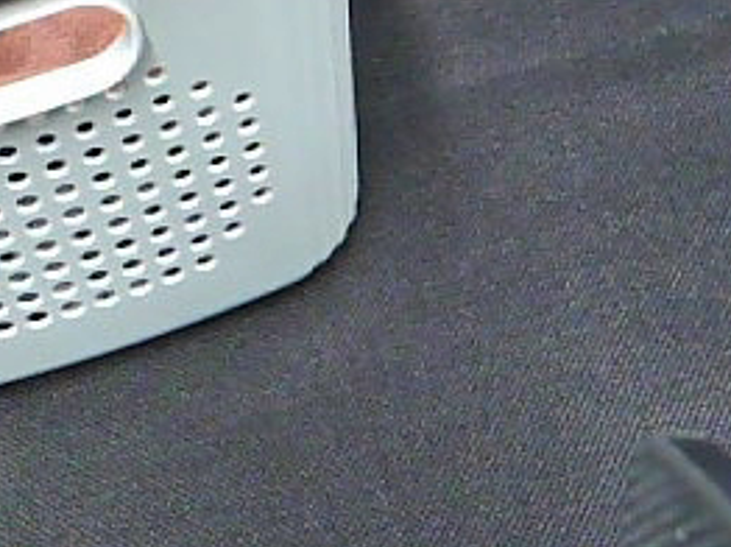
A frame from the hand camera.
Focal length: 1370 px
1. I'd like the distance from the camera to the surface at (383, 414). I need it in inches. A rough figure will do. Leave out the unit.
16
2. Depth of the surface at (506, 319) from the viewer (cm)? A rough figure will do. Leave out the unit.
42
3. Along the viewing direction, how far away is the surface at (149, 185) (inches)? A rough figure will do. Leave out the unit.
14
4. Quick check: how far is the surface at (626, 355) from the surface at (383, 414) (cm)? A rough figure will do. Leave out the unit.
7
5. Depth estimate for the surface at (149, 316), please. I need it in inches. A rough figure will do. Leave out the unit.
16
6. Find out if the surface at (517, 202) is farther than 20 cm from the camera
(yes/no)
Yes.
